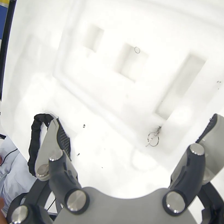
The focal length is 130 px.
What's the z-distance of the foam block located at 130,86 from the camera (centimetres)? Close to 20.9 cm.
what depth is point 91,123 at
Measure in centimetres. 30.8 cm.
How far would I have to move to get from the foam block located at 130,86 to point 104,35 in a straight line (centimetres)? Around 10.3 cm.
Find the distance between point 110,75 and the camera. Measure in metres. 0.228 m or so.
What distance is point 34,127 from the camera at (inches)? Estimated at 16.5 in.
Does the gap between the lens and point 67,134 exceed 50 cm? Nope
